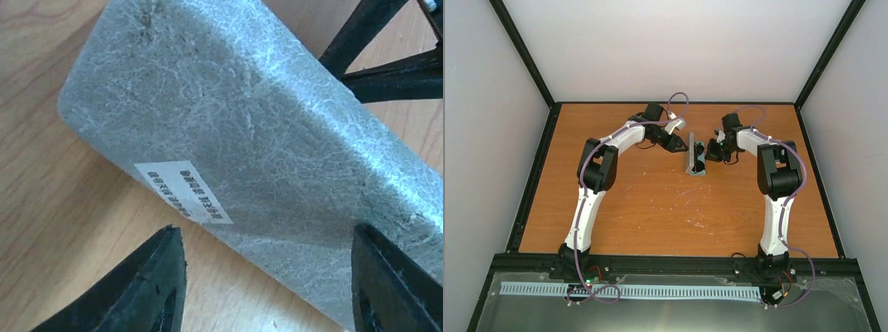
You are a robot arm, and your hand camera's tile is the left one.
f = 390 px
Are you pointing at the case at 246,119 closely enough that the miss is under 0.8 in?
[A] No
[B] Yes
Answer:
[A]
